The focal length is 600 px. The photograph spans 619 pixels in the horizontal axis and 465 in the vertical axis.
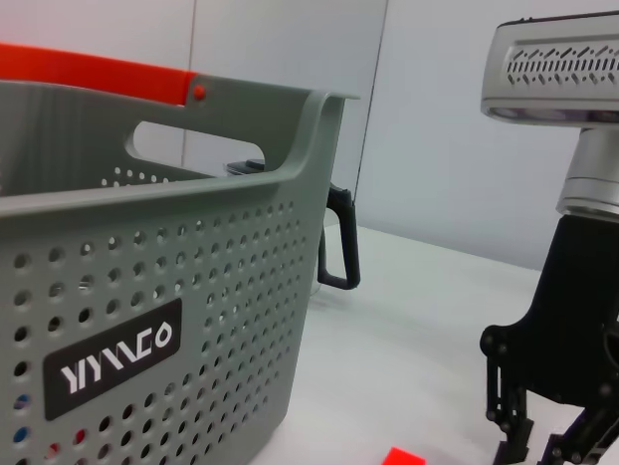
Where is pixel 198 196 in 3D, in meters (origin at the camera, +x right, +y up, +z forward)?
(-0.039, 0.013, 0.211)

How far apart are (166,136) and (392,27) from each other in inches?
18.17

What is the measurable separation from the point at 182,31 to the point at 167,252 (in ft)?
1.349

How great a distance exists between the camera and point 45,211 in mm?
152

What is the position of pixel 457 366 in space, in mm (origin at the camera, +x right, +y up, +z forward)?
(116, -106, 479)

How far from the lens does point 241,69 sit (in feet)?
2.133

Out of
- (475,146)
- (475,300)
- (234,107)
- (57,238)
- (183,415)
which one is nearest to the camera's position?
(57,238)

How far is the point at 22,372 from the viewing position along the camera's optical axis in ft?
0.549

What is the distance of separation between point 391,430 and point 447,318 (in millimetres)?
231

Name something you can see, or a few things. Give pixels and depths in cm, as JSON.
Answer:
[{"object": "bin wall", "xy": [141, 326], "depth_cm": 20.2}]

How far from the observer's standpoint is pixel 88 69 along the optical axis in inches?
16.55

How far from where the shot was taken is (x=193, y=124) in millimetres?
398

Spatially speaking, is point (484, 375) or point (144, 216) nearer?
point (144, 216)

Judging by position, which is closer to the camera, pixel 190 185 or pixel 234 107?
pixel 190 185

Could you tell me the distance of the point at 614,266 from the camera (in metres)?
0.285

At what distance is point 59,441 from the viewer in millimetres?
182

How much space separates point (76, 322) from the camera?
0.580 ft

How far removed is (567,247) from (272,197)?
0.150 m
